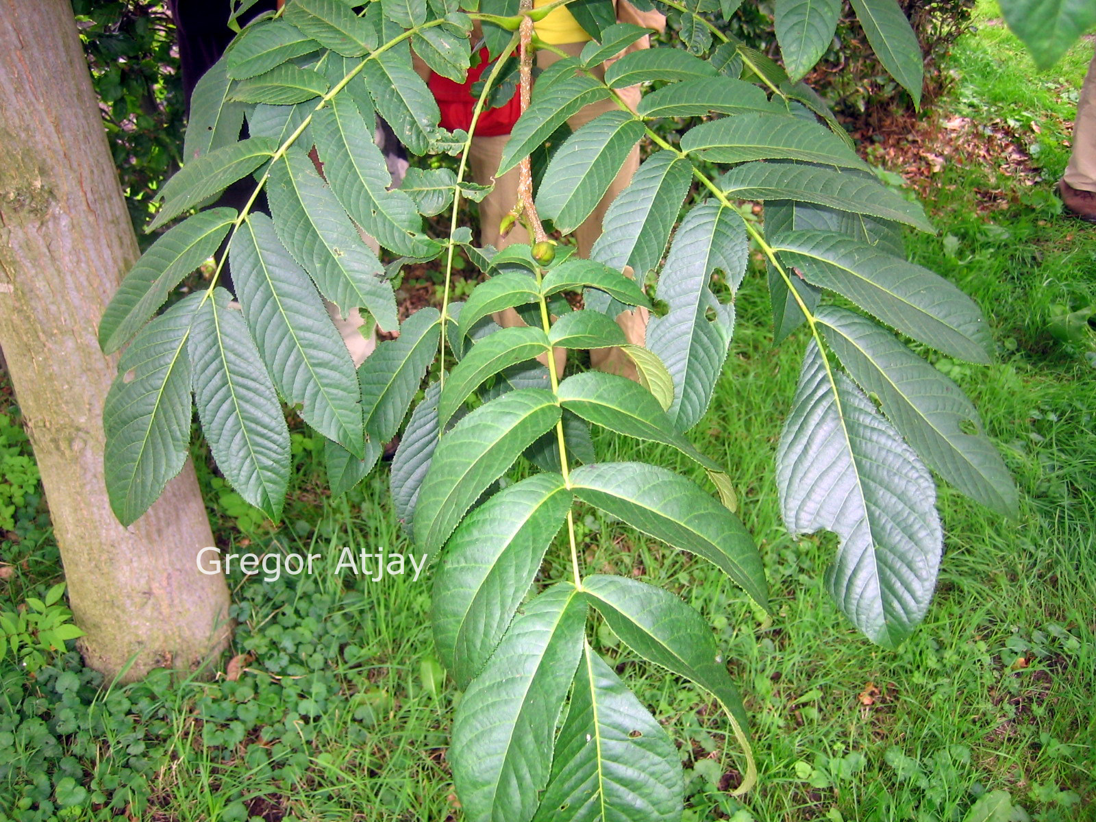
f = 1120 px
**distance camera the red garment at (466, 102)
In metres, please.**
1.87

